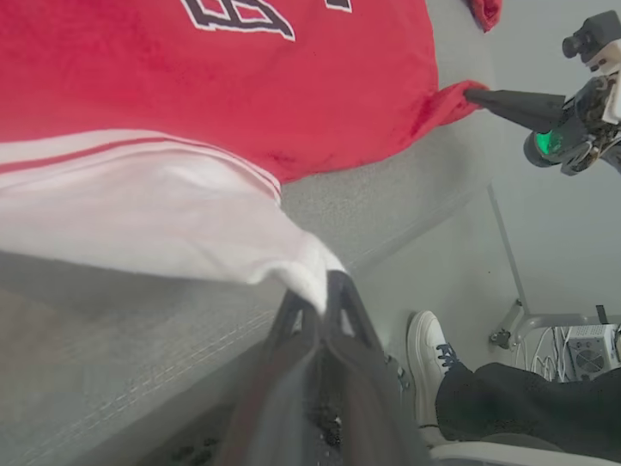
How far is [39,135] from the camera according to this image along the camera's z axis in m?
0.132

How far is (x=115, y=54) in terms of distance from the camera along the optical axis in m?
0.159

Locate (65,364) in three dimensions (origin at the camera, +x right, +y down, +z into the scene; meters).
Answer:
(-0.090, 0.049, 0.155)

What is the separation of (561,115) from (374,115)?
0.544ft

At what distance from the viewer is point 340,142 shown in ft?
0.905

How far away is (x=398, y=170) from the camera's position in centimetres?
35.5

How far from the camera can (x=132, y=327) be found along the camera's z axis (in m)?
0.175

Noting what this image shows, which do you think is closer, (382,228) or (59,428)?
(59,428)

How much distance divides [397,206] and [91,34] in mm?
254

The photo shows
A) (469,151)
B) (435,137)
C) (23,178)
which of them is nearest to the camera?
(23,178)

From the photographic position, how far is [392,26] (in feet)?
1.094

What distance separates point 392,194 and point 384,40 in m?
0.118

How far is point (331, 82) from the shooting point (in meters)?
0.273

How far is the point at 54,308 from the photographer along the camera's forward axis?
0.153m

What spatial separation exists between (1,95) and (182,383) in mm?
131

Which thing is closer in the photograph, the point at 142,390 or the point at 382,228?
the point at 142,390

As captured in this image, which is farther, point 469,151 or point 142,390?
point 469,151

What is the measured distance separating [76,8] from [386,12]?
0.808ft

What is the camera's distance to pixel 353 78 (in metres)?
0.291

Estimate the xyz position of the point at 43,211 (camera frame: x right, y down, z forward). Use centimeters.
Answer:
(-7.6, -0.6, 12.3)

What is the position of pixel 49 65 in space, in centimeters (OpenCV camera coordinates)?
(-8.6, -5.5, 14.2)

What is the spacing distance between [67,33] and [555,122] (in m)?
0.352

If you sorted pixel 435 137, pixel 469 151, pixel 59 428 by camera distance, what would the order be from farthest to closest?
pixel 469 151
pixel 435 137
pixel 59 428
